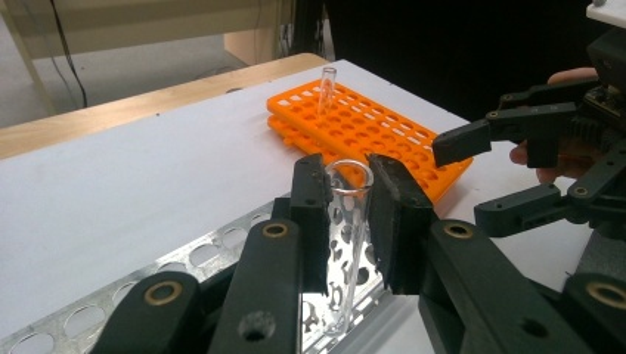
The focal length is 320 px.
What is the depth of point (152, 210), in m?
0.32
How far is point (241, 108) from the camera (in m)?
0.49
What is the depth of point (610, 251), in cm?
34.5
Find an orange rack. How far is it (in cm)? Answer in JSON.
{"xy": [362, 129], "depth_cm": 39.1}
